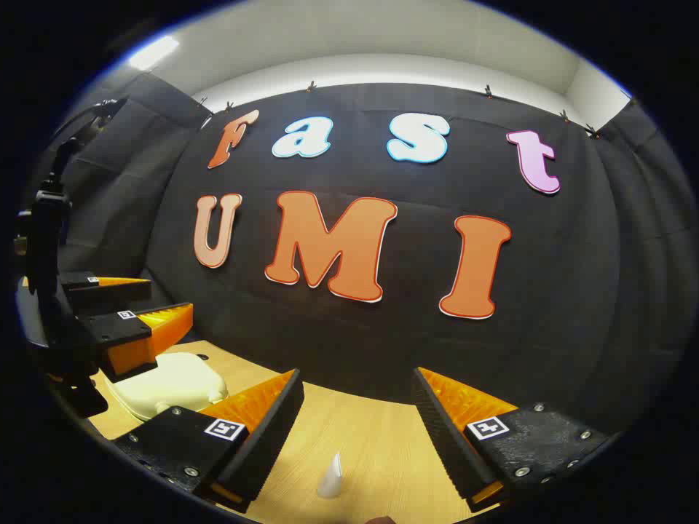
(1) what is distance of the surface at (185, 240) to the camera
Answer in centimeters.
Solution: The depth is 81.2 cm.
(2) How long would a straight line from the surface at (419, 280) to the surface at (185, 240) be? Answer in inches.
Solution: I get 36.2 in.
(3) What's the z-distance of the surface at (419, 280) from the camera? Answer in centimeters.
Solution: Maybe 58.6 cm.
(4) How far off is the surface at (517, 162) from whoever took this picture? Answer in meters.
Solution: Its depth is about 0.538 m.
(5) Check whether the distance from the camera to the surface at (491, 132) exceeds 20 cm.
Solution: Yes
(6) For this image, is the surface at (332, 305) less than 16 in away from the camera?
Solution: No
